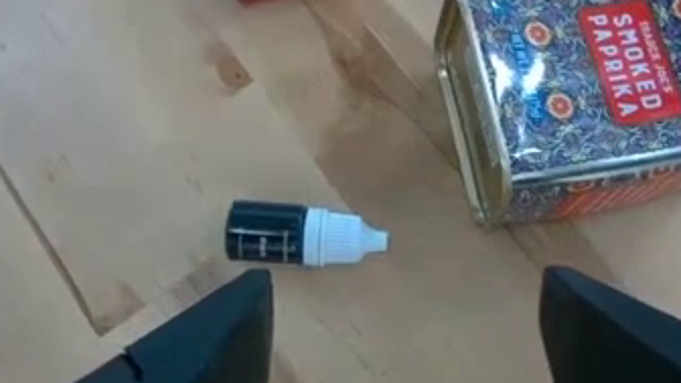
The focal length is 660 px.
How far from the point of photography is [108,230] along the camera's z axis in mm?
217

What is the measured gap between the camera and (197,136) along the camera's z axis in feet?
0.74

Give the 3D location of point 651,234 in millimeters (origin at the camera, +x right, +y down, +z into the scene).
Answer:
(102, 14, 212)

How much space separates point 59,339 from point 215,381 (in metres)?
0.15

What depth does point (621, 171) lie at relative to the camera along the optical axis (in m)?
0.17

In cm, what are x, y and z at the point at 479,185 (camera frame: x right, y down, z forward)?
(4.4, -0.2, 20.6)

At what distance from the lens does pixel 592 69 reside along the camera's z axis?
182mm

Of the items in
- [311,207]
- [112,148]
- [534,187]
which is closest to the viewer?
[534,187]

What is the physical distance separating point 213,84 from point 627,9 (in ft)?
0.44

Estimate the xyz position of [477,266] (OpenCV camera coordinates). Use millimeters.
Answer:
(44, 24, 210)

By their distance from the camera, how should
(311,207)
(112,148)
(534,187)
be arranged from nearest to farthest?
(534,187) < (311,207) < (112,148)

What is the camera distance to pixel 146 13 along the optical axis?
0.24m

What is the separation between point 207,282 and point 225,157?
1.67 inches

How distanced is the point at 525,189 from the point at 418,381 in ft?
0.23

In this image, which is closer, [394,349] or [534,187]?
[534,187]

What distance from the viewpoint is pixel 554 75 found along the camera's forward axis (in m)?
0.18

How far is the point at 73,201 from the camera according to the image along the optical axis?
0.22 m

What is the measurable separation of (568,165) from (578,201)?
0.02 meters

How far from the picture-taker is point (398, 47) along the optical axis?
23.3cm

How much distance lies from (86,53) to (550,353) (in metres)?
0.20

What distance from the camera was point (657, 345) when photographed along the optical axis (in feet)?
0.25

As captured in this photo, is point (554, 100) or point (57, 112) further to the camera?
point (57, 112)

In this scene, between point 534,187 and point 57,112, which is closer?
point 534,187
